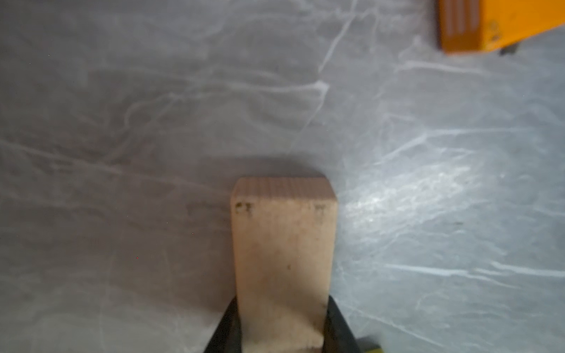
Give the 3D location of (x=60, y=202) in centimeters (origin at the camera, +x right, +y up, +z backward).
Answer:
(-7.3, -0.8, -7.9)

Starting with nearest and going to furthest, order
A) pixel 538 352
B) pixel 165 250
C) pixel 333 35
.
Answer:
1. pixel 333 35
2. pixel 165 250
3. pixel 538 352

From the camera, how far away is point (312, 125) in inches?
2.77

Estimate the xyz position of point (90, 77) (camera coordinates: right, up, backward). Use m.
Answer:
(-0.053, 0.026, -0.065)

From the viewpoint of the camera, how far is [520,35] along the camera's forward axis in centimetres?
5.0

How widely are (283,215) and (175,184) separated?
3.7cm

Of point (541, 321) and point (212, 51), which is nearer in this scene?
point (212, 51)

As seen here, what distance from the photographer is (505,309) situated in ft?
0.322

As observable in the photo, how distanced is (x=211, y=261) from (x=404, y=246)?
0.232ft

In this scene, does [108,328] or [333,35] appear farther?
[108,328]

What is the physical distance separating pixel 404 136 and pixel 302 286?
0.054m

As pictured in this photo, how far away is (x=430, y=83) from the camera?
6.6 centimetres

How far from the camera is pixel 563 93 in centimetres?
6.6

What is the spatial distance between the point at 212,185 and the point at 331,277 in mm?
56

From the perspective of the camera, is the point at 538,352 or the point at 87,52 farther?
the point at 538,352

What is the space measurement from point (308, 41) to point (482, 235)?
0.087 meters

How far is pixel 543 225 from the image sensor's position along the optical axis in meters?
0.083

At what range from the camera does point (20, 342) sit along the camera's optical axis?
0.102 meters

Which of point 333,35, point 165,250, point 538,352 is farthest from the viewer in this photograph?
point 538,352

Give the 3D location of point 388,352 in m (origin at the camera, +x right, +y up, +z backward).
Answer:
(0.048, -0.075, -0.107)

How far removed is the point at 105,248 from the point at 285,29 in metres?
0.091

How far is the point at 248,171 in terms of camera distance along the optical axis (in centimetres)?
7.5

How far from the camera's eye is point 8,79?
0.213ft
